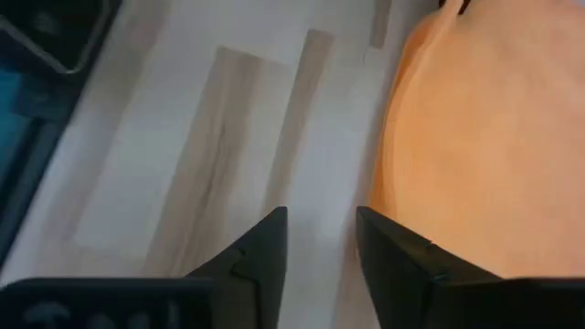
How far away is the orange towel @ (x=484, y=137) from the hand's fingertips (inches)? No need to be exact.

roughly 4 in

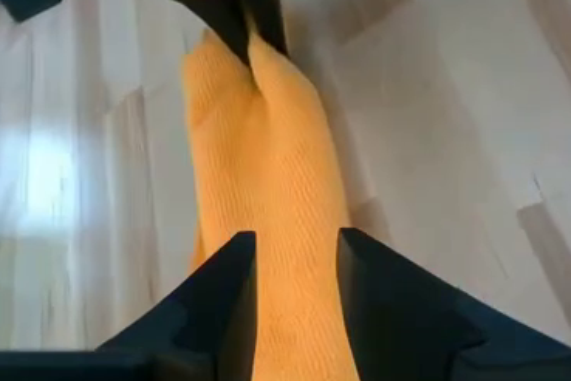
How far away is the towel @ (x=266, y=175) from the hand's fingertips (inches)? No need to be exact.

roughly 4 in

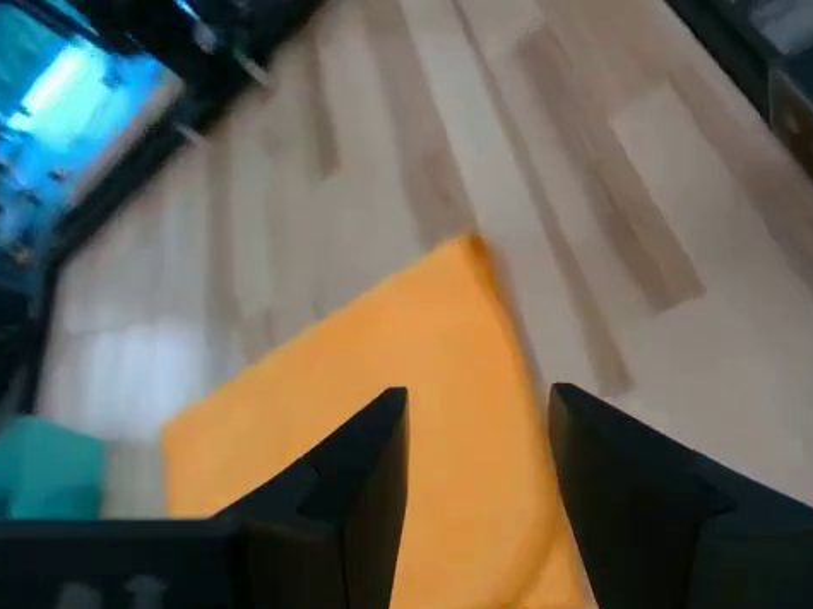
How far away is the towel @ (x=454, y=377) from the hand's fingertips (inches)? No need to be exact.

roughly 7 in

